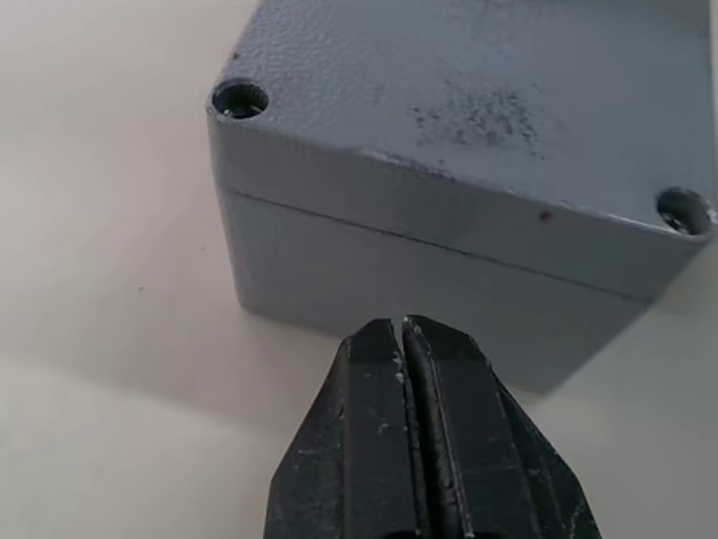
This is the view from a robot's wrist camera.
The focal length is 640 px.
<question>Do you have the lid in sight?</question>
<answer>Yes.</answer>
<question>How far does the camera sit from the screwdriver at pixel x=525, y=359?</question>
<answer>I can't tell, because I don't see any screwdriver.</answer>
<question>Work out how far the spot at pixel x=310, y=452 is from the camera's viewpoint.</question>
<answer>Approx. 0.063 metres.</answer>
<question>Range to the spot at pixel x=470, y=328?</question>
<answer>Approx. 0.102 metres.</answer>
